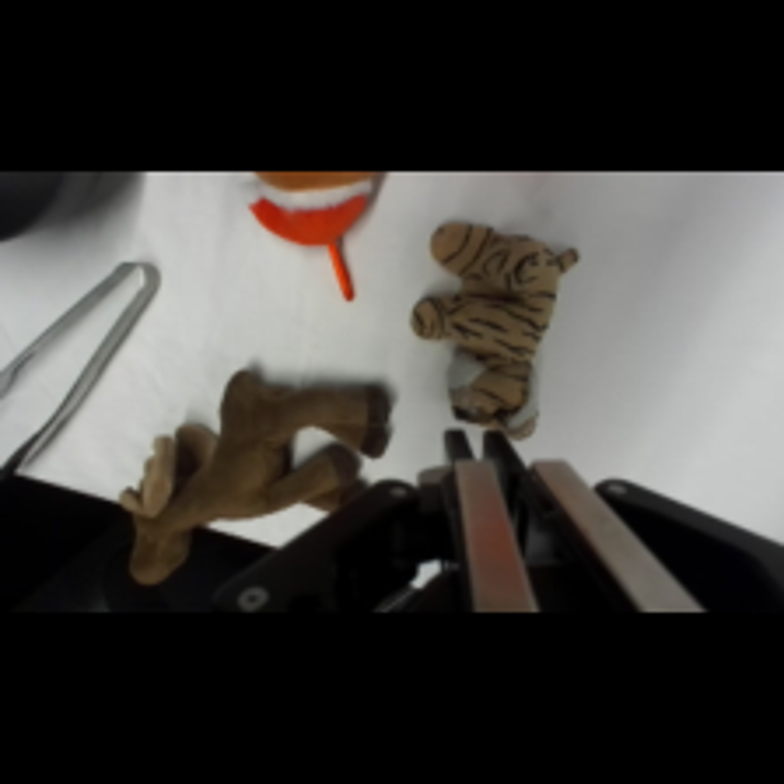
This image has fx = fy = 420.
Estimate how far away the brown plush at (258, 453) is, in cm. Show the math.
True span ≈ 20.8 cm
Edge pixels: (127, 508), (385, 400)
Span in pixels = √((385 − 127)² + (508 − 400)²) = 280 px
Distance from the camera = focal length × true span ÷ span in pixels = 420 × 20.8 ÷ 280 = 31.2 cm
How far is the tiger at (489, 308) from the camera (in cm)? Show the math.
True span ≈ 11.9 cm
Edge pixels: (462, 419), (508, 235)
Span in pixels = √((508 − 462)² + (419 − 235)²) = 190 px
Distance from the camera = focal length × true span ÷ span in pixels = 420 × 11.9 ÷ 190 = 26.3 cm
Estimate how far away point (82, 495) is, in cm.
68.1
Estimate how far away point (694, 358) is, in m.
0.309
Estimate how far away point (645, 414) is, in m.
0.324
